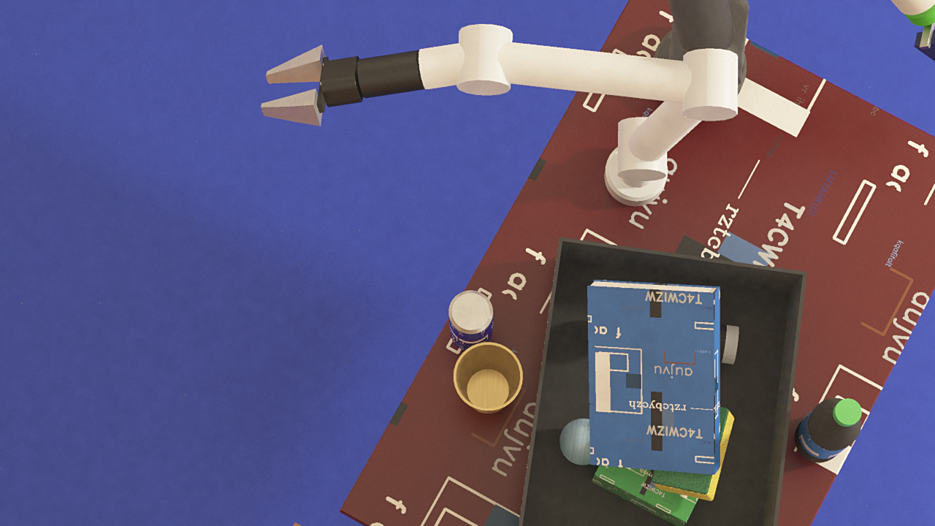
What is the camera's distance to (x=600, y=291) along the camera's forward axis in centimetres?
261.0

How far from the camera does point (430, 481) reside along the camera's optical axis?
2.76 metres

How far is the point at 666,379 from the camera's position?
261.0cm

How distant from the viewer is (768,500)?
2.72 meters

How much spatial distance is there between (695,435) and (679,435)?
1.9cm

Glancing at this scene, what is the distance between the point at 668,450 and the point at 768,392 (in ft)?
0.68

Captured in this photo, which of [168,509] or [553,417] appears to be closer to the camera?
[553,417]

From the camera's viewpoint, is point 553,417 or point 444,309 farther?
point 444,309

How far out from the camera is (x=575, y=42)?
3543mm

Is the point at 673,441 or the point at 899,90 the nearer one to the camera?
the point at 673,441

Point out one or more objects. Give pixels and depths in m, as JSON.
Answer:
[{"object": "bottle", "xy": [828, 429], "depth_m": 2.598}, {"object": "book", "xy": [654, 375], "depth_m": 2.614}]

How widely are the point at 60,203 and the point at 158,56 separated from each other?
0.920ft

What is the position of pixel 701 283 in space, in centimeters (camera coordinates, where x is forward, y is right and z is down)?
(280.6, 29.3, 2.5)

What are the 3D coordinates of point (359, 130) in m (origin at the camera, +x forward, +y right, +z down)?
(3.516, -0.169, -0.208)

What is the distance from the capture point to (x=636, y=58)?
8.005ft

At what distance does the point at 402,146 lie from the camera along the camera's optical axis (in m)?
3.51

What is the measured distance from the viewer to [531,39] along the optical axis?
3.54m

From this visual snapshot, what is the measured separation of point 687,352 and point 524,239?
321 millimetres
